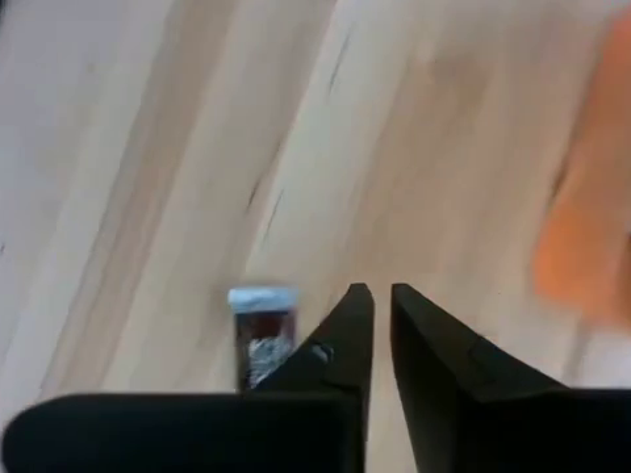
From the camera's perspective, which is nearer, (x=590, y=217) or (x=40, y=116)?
(x=590, y=217)

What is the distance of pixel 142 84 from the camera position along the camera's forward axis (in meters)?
0.207

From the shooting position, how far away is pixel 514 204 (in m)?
0.218

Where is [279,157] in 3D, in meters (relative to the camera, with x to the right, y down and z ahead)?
(-0.017, -0.039, 0.211)

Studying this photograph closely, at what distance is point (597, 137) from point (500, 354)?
19.4cm

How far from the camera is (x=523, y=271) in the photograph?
21.8 centimetres

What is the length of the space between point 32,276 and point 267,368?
11.5 cm

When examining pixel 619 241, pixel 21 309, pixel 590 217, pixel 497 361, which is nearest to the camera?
pixel 497 361

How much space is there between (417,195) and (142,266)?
137mm

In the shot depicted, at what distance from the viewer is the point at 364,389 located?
0.060 m

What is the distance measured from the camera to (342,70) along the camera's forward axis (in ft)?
0.700

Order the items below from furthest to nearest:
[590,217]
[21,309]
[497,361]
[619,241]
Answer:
1. [21,309]
2. [590,217]
3. [619,241]
4. [497,361]

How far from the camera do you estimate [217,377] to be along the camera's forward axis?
0.684 feet

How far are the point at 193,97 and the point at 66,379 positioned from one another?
5.64 inches

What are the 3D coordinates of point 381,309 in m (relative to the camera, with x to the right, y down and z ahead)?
(0.034, 0.037, 0.214)

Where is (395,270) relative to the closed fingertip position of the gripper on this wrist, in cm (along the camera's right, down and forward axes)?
(2.1, -0.1, 10.6)

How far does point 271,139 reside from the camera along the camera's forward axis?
21.1 centimetres

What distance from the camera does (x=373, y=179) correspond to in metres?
0.214

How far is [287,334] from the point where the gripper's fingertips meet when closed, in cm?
10.5

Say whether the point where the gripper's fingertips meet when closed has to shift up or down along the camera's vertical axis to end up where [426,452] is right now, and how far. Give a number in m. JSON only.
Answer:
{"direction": "down", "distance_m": 0.021}

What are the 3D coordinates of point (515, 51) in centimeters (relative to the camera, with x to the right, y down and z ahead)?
(10.8, -9.9, 21.9)

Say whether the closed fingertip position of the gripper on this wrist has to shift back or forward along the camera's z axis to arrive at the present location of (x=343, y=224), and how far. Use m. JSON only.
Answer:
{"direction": "forward", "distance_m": 0.105}

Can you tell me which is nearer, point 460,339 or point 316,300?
point 460,339

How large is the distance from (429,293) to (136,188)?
0.151m

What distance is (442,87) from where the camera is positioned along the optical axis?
0.711ft

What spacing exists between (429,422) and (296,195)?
0.495 feet

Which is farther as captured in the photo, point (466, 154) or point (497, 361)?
point (466, 154)
